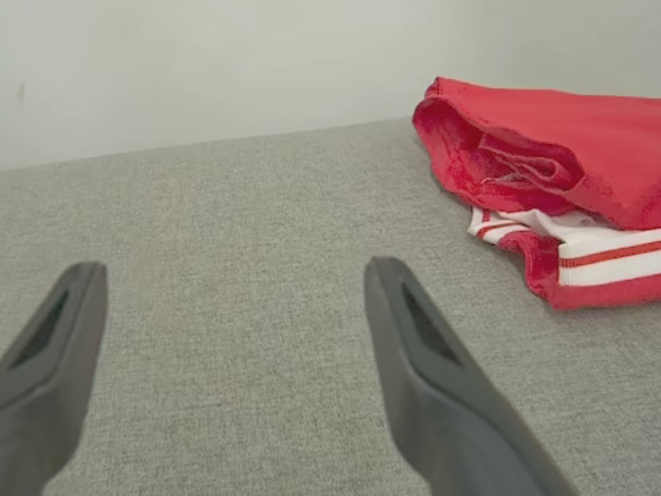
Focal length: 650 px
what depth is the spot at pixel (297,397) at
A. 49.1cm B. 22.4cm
B
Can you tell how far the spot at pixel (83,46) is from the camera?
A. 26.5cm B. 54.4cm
B
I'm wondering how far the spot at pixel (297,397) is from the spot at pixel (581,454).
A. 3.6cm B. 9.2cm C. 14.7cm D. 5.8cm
B
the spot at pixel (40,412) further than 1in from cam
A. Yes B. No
A
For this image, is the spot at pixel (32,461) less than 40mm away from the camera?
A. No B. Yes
A
